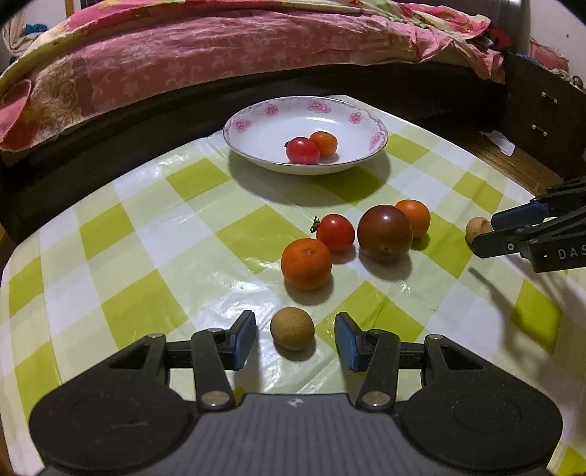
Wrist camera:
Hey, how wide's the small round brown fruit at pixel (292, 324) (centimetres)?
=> approximately 2.5 centimetres
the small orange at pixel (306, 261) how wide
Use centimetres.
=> approximately 3.3 centimetres
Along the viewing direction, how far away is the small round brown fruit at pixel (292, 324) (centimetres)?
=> approximately 14.8 centimetres
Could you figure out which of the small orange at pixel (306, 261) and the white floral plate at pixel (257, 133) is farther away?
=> the white floral plate
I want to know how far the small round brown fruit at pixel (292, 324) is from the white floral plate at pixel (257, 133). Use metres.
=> approximately 0.255 metres
